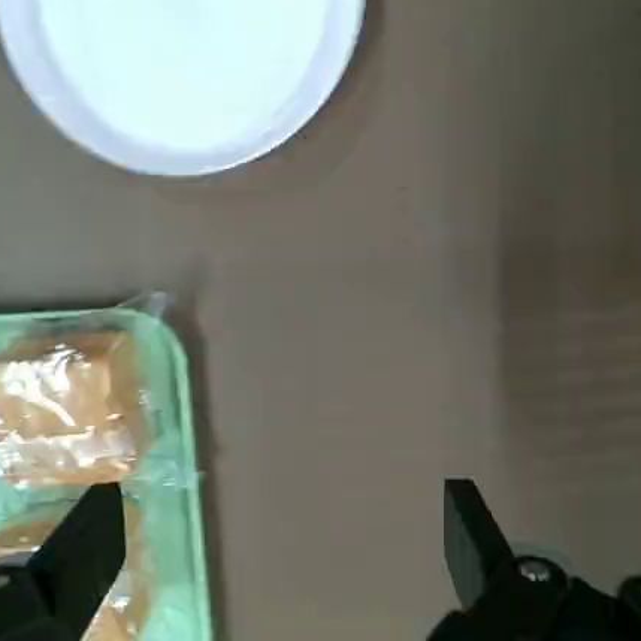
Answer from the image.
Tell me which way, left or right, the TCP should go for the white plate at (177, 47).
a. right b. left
b
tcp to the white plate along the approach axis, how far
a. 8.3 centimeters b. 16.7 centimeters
b
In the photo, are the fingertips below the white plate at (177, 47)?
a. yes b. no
a
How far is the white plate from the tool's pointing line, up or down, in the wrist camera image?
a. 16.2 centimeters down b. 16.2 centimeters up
b
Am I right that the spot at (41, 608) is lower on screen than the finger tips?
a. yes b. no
a
